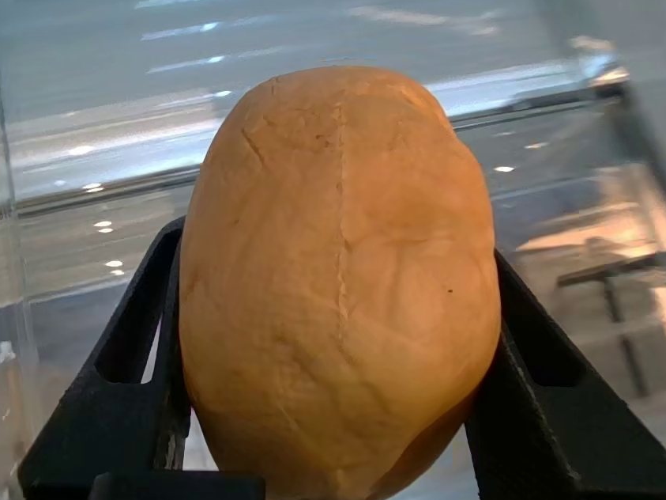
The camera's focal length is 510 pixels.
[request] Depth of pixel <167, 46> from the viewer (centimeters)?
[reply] The depth is 30.5 cm.
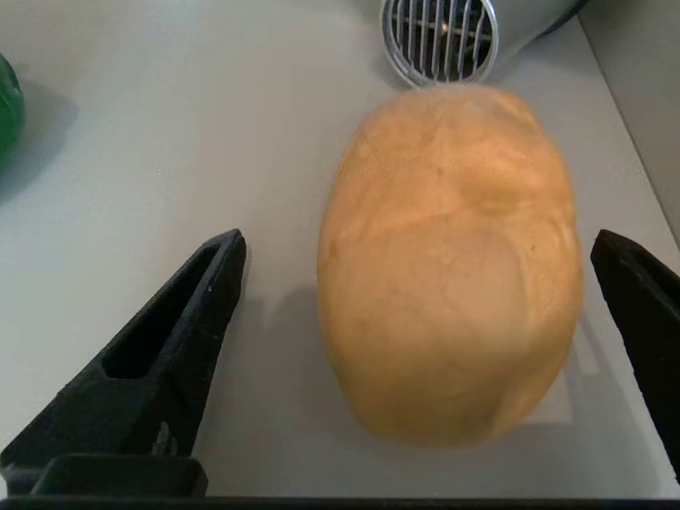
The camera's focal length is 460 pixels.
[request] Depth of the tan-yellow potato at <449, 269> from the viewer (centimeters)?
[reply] The depth is 7.6 cm.
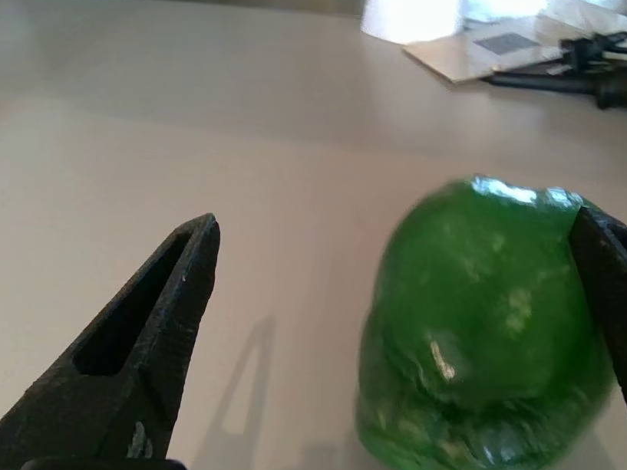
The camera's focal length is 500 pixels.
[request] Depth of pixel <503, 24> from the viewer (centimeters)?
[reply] The depth is 39.2 cm.
